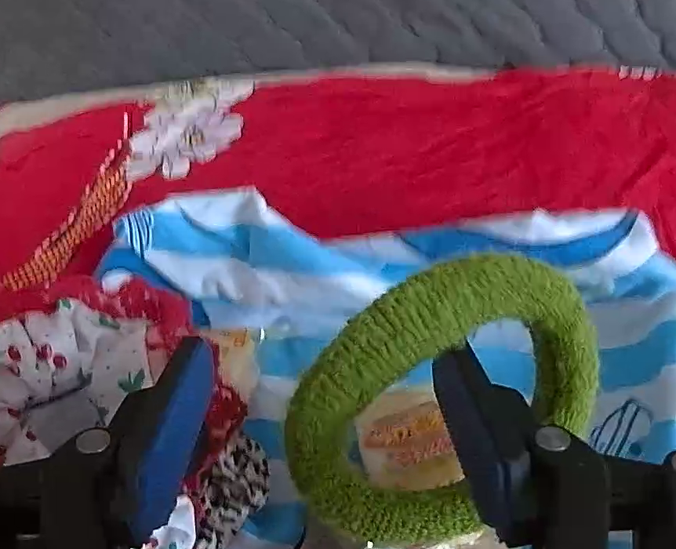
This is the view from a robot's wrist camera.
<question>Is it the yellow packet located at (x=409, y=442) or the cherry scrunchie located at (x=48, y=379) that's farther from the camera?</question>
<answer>yellow packet</answer>
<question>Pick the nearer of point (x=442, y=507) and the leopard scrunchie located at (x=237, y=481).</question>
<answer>point (x=442, y=507)</answer>
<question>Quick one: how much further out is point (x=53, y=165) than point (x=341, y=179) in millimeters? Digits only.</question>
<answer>51</answer>
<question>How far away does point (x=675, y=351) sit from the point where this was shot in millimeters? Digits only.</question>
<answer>154</answer>
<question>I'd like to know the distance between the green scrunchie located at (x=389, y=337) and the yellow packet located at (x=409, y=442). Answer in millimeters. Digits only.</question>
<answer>64</answer>
